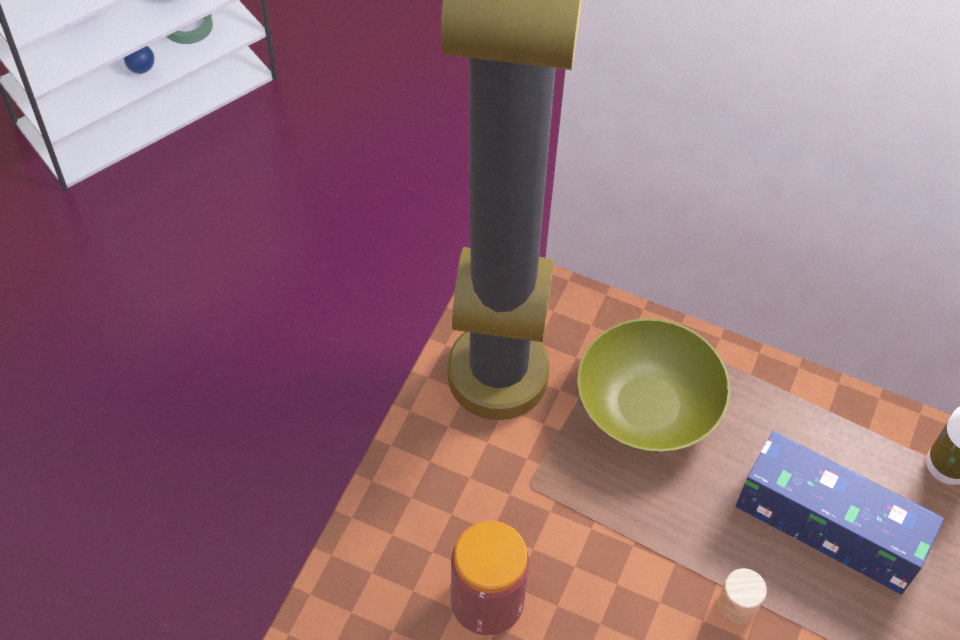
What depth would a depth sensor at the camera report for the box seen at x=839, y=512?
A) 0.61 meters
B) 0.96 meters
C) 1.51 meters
C
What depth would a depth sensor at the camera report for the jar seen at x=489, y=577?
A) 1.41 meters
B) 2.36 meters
A
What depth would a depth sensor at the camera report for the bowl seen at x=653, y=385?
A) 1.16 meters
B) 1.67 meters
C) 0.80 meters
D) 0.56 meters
B
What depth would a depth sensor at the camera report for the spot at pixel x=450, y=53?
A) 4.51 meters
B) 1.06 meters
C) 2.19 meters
B
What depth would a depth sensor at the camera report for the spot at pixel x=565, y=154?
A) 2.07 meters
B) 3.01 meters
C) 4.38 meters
A
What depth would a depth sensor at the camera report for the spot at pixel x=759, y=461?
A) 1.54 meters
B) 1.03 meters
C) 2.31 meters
A
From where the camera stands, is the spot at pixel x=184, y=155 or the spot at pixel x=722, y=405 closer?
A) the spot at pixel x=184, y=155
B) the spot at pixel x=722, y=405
B
